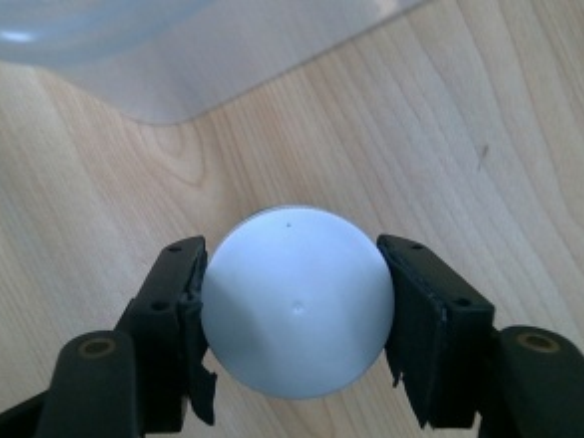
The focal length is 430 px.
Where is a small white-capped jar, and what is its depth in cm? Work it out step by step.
Position in the image: (293, 301)
Edge pixels: (296, 208), (296, 399)
Span in pixels = 399 - 208 = 191 px
Real span ≈ 3.9 cm
Distance = focal length * real span / span in pixels = 430 * 3.9 / 191 = 8.8 cm
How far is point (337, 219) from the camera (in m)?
0.090
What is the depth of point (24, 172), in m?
0.162
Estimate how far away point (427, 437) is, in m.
0.170
